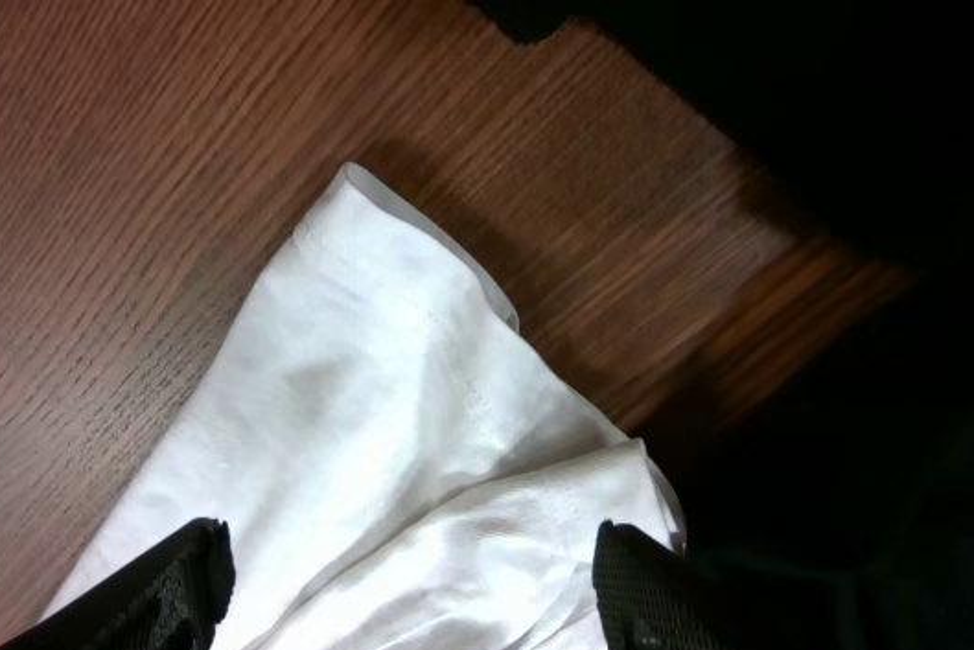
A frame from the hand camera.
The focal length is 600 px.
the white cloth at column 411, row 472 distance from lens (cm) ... 18
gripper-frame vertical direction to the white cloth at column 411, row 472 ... down
